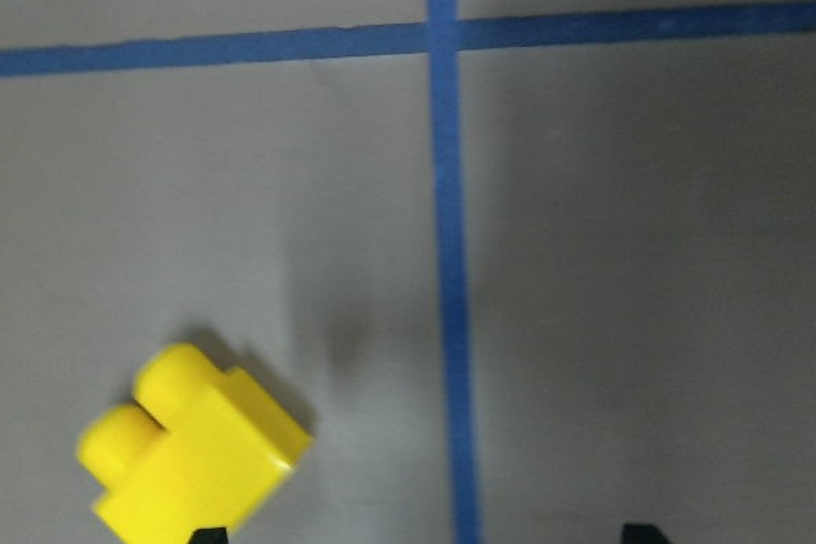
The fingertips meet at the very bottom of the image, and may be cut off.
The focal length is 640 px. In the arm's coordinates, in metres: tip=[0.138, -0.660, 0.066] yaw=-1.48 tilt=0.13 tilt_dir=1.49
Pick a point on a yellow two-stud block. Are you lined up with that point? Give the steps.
Yellow two-stud block: pixel (185, 460)
Where the gripper would land: (436, 452)
Gap right in the picture ≈ -0.081 m
Gap up in the picture ≈ 0.003 m
Picture right, in the arm's axes = (cos(yaw), sin(yaw)) = (cos(-1.48), sin(-1.48)) = (0.091, -0.996)
Picture up, in the arm's axes = (-sin(yaw), cos(yaw)) = (0.996, 0.091)
Move = gap right · picture right + gap up · picture up = -0.081 · (0.091, -0.996) + 0.003 · (0.996, 0.091) = (-0.004, 0.081) m
New position = tip + move = (0.138, -0.660) + (-0.004, 0.081) = (0.134, -0.579) m
Distance to move = √((-0.004)² + 0.081²) = 0.081 m
Lined up (within 0.02 m)? 0.081 ≥ 0.02, so no
